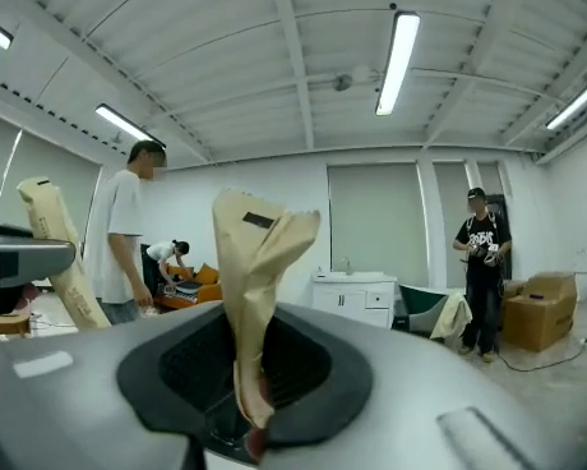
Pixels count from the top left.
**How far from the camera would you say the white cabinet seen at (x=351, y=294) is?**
Roughly 2.37 meters

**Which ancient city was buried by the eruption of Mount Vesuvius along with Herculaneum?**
Pompeii

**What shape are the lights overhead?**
Long, thin rectangles

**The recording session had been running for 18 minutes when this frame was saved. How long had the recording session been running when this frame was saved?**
It had been running for 18 minutes.

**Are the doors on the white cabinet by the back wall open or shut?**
The cabinet doors are shut.

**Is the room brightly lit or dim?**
It's brightly lit, with long tube-style lights on the ceiling.

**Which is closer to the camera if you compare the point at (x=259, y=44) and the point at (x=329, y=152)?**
The point at (x=259, y=44)

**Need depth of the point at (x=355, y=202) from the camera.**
Roughly 3.07 meters

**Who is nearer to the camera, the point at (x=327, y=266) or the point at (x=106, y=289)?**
The point at (x=106, y=289)

